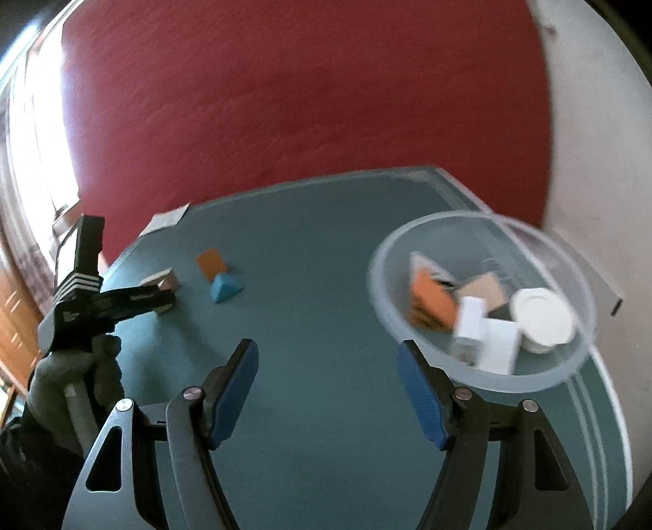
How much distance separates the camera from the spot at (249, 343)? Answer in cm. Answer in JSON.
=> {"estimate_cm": 10.5}
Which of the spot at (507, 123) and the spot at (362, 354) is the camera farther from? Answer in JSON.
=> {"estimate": "spot at (507, 123)"}
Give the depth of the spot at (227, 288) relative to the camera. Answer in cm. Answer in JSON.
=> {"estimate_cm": 27.1}
